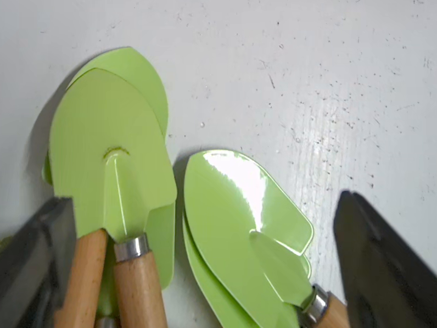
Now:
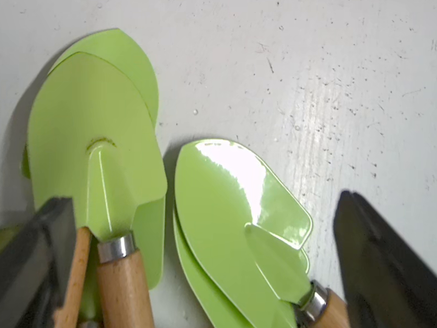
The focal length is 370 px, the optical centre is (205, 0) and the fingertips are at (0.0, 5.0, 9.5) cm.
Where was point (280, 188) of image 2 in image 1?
[282, 197]
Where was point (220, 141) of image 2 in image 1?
[226, 152]
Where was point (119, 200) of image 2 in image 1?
[133, 205]
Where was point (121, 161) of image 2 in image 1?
[134, 168]
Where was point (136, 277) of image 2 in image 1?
[150, 275]
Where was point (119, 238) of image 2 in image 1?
[134, 239]
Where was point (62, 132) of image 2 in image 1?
[80, 141]
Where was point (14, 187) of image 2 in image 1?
[36, 192]
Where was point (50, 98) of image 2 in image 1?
[69, 110]
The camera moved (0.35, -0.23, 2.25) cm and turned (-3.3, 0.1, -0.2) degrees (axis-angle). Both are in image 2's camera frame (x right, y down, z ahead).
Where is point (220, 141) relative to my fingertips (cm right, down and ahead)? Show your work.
In image 1: (226, 152)
Lens distortion: small, but non-square pixels can throw off triangulation
Depth by eye: about 24.3 cm
Right of the camera: about 1.0 cm
Down from the camera: about 8.7 cm
Offset = (right, down, depth) - fingertips = (1.0, 8.7, 24.3) - (0.0, 5.0, 9.5) = (1.0, 3.7, 14.8) cm
Would closing now pinch that exact spot? no
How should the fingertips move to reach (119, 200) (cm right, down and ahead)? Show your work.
In image 1: (133, 205)
Lens distortion: small, but non-square pixels can throw off triangulation
Depth by eye: about 20.1 cm
Right of the camera: about -4.7 cm
Down from the camera: about 10.2 cm
Offset = (right, down, depth) - fingertips = (-4.7, 10.2, 20.1) - (0.0, 5.0, 9.5) = (-4.7, 5.2, 10.6) cm
Would closing now pinch that exact spot? no
